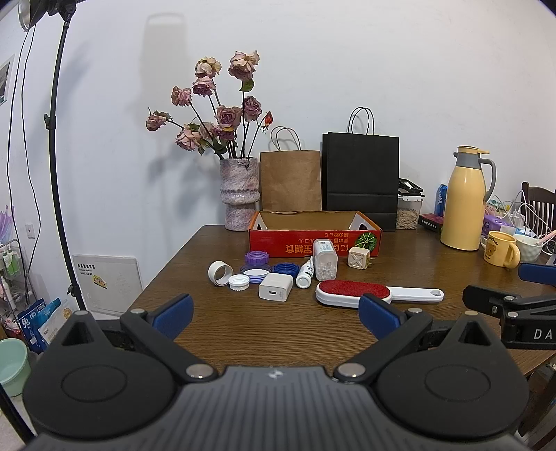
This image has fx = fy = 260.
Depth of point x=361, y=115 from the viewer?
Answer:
84.5cm.
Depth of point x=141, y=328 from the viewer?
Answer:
7.7cm.
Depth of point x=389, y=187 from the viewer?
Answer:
80.2cm.
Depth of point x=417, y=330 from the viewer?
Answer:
7.6cm.
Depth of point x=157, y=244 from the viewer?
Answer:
99.4cm.
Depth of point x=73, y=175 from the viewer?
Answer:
90.4cm.
